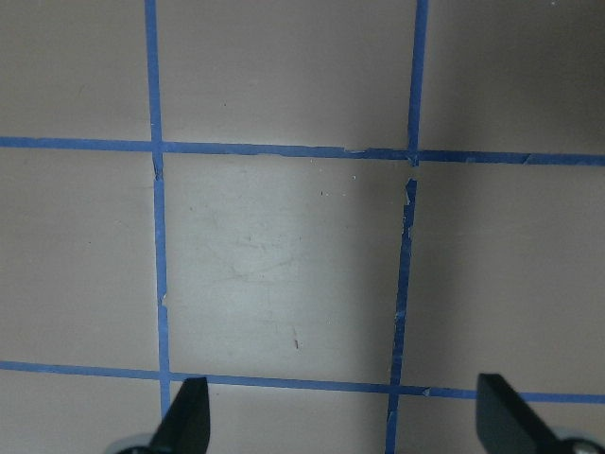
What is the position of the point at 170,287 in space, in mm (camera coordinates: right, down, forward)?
(-135, 59, 441)

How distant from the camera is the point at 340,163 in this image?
405 millimetres

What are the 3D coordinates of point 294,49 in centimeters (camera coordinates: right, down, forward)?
(-0.9, -15.8, 38.6)

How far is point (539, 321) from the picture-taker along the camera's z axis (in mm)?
427

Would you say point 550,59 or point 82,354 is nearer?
point 550,59

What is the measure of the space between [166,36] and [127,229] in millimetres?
184

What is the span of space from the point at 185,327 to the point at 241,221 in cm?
12.7

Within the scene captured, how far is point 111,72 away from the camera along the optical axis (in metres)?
0.40

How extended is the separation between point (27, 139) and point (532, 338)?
1.723ft

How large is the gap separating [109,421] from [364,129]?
411 millimetres

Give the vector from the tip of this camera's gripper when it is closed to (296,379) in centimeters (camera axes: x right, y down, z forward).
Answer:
(-2.1, 9.9, 29.5)

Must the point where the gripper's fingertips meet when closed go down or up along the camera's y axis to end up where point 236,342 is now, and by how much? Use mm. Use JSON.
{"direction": "down", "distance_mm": 60}

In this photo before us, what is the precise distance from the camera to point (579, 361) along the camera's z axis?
43.4 cm

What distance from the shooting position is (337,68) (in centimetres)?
38.8

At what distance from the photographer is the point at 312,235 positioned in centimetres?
42.2

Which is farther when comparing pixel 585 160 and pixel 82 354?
pixel 82 354

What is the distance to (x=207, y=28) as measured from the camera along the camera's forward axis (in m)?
0.39

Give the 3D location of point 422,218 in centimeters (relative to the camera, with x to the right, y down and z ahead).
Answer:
(11.0, -0.9, 41.2)

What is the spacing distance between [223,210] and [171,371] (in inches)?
7.20

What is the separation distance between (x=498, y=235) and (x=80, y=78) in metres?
0.41

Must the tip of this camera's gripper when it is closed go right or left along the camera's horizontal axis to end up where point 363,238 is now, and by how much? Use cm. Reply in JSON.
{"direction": "right", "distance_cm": 4.3}

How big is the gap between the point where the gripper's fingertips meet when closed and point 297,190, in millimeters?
270

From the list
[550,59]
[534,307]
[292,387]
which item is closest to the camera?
[550,59]

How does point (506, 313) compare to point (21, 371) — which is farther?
point (21, 371)

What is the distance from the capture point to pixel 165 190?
16.54 inches

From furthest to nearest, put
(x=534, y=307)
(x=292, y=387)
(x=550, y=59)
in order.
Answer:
1. (x=292, y=387)
2. (x=534, y=307)
3. (x=550, y=59)

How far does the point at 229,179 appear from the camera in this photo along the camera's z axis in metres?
0.41
